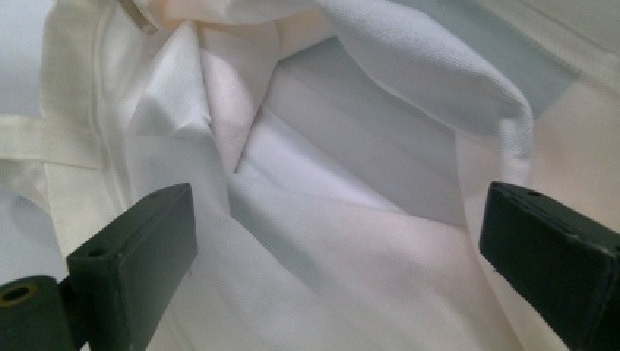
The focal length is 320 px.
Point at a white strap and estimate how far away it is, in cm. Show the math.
Location: (37, 139)
Opposite edges: (47, 161), (51, 121)
Apparent size = √((51 − 47)² + (161 − 121)²) = 40 px
Real size ≈ 2.2 cm
Distance from the camera = focal length × real size ÷ apparent size = 320 × 2.2 ÷ 40 = 17.6 cm
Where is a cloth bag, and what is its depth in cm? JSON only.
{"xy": [338, 113], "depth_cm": 18.0}
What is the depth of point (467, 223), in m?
0.144
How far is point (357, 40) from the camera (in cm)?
12.2
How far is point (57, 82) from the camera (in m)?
0.179
